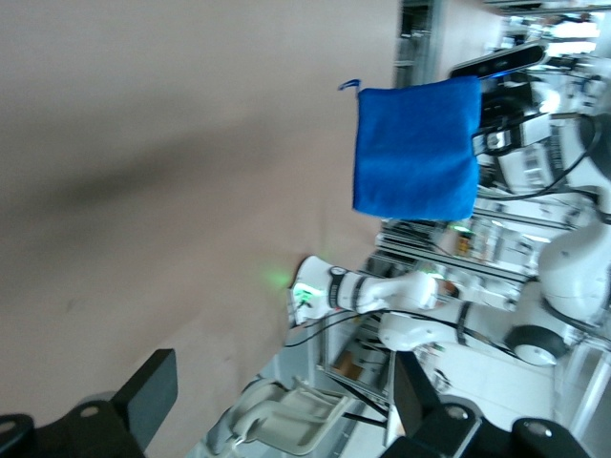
how far in front of the tool tip is the towel located at column 417, row 148, along the approach
A. 267 mm
B. 173 mm
C. 413 mm
D. 639 mm
=> B. 173 mm
Say whether the arm needs to shift left or right to align with the towel located at column 417, row 148.
A. left
B. right
=> B. right
In the eye-in-hand camera, how far vertically is the towel located at column 417, row 148 from the gripper's approach line?
A. up 122 mm
B. down 122 mm
=> A. up 122 mm
